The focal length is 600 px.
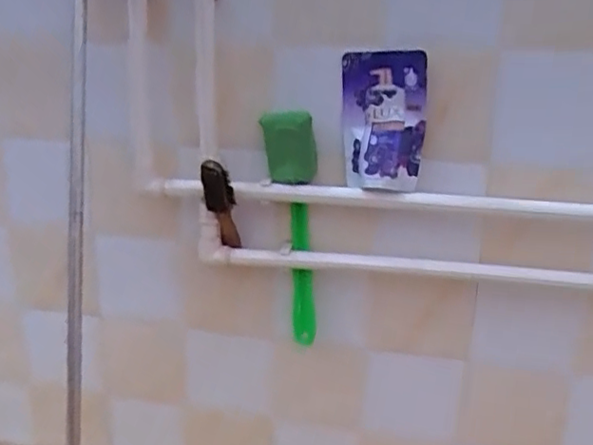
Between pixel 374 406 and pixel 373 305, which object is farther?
pixel 374 406

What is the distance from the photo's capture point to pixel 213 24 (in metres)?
0.812

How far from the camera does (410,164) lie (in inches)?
31.81

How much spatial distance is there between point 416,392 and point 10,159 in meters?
0.693

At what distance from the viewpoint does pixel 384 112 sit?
2.641ft

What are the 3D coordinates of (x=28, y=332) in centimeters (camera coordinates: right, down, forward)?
(-43.7, 17.9, 98.0)

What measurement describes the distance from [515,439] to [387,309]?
0.944 feet

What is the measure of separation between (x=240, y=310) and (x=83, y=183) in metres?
0.295

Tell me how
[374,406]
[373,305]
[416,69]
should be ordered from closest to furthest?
1. [416,69]
2. [373,305]
3. [374,406]

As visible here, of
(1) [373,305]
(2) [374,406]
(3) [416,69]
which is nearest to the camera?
(3) [416,69]

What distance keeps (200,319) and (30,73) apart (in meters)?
0.431

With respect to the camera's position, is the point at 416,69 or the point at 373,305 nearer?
the point at 416,69

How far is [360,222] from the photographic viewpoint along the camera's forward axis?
82.1cm

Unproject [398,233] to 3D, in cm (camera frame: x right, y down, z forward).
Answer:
(13.9, 1.5, 81.8)

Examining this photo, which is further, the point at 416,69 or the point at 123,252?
the point at 123,252

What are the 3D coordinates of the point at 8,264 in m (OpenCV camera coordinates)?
(-0.458, 0.067, 0.954)

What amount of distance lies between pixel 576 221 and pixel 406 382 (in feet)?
1.105

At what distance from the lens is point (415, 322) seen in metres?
0.849

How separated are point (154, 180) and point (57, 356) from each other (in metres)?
0.355

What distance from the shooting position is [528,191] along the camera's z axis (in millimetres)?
794

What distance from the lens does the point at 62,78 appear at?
30.99 inches

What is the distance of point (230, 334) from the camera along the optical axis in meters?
0.946

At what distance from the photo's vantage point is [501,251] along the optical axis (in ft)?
2.647
